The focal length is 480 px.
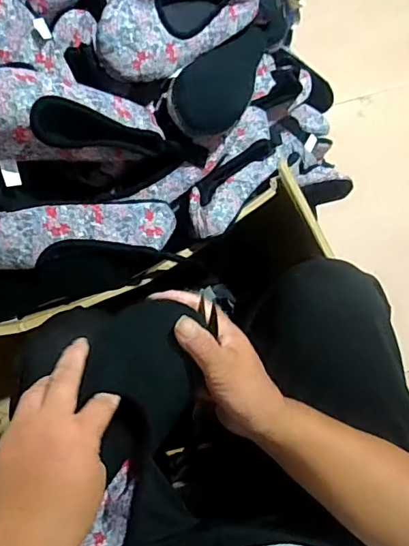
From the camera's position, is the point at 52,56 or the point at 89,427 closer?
the point at 89,427

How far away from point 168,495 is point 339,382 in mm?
208

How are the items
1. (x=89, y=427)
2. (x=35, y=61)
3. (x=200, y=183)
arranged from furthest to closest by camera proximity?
(x=200, y=183)
(x=35, y=61)
(x=89, y=427)

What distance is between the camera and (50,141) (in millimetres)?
543

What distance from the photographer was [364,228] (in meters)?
1.352

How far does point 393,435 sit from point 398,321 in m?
0.900

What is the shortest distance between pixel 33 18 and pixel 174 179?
0.801 ft

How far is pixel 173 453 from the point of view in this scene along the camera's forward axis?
0.585 metres

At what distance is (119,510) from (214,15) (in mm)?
600

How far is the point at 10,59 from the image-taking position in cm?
54.3

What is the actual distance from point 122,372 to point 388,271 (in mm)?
1115

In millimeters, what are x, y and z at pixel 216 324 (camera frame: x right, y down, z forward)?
(9, 44, 404)

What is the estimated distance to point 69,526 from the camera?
0.294m

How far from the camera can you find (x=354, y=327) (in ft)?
1.603

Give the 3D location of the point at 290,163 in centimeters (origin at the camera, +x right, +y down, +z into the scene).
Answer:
(13.7, -17.4, 81.2)

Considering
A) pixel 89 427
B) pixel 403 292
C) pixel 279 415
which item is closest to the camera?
pixel 89 427

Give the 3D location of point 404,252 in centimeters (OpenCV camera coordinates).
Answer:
(51.2, -4.8, 130.3)

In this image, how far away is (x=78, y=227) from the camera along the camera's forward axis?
591 mm

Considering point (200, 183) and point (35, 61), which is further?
point (200, 183)

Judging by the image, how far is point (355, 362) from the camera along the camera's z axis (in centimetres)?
48.6

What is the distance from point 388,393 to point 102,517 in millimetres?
290

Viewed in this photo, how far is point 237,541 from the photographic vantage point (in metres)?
0.414

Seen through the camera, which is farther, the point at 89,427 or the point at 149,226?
the point at 149,226
